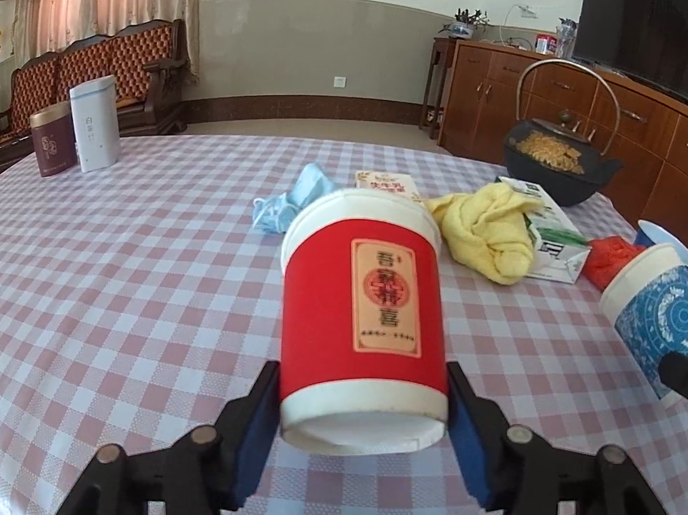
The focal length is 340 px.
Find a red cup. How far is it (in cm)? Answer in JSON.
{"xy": [364, 361], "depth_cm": 8.6}
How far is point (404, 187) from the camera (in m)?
0.268
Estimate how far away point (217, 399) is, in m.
0.144
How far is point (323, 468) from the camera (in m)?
0.125
